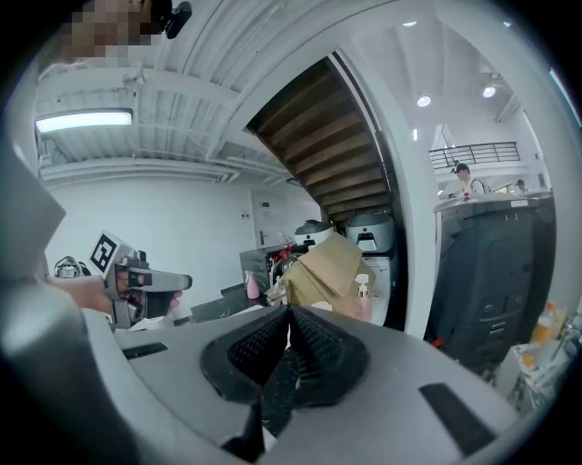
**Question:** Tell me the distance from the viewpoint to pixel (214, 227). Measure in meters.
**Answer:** It's roughly 2.345 meters from the lens.

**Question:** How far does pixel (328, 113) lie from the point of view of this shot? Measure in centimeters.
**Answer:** I'd say 119.7 centimeters.

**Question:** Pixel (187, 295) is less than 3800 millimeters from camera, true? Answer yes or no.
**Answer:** yes

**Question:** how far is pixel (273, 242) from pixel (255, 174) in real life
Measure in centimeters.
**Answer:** roughly 171.5 centimeters

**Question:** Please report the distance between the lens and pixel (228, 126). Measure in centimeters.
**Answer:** That's 131.9 centimeters.

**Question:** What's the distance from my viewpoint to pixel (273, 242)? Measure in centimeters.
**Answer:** About 334.4 centimeters from the camera.

